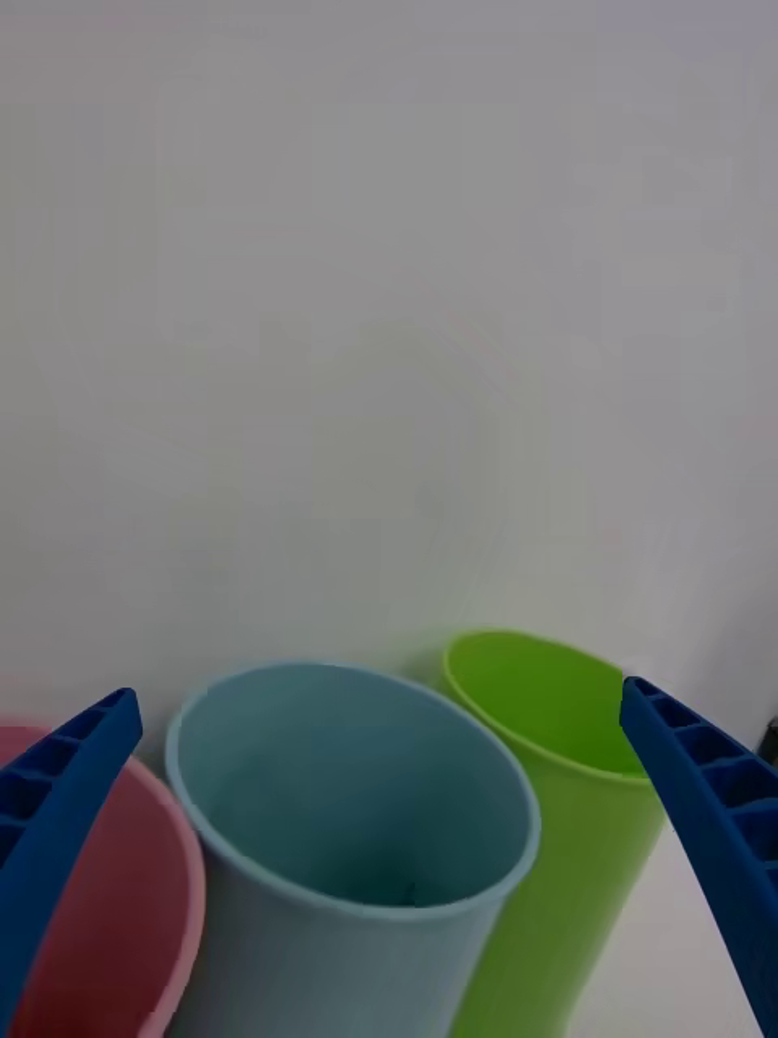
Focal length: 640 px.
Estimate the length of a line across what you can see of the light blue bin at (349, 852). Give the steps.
Real size ≈ 12.6 cm
Edge pixels: (211, 850), (535, 850)
Size in the image = 535 - 211 = 324 px
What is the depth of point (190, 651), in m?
0.317
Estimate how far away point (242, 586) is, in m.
0.322
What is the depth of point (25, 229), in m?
0.211
